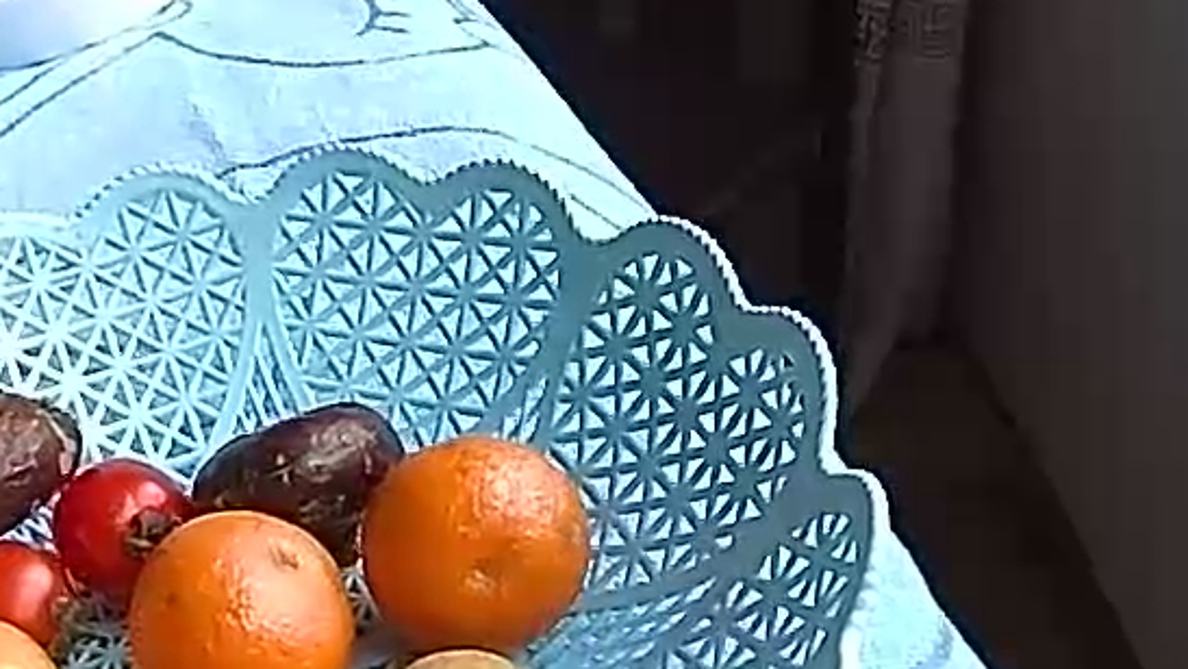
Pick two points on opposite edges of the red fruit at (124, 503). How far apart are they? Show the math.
Physical size ≈ 2.5 cm
Edges: (74, 573), (151, 466)
Apparent size = √((151 − 74)² + (573 − 466)²) = 132 px
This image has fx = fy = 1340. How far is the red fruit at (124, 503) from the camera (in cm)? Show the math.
Depth = focal length × physical size / apparent size = 1340 × 2.5 / 132 = 25.4 cm
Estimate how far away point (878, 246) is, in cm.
118.0
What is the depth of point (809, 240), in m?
1.233
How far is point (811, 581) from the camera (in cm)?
19.4
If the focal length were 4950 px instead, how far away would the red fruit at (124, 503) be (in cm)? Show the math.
Depth = focal length × physical size / apparent size = 4950 × 2.5 / 132 = 93.8 cm
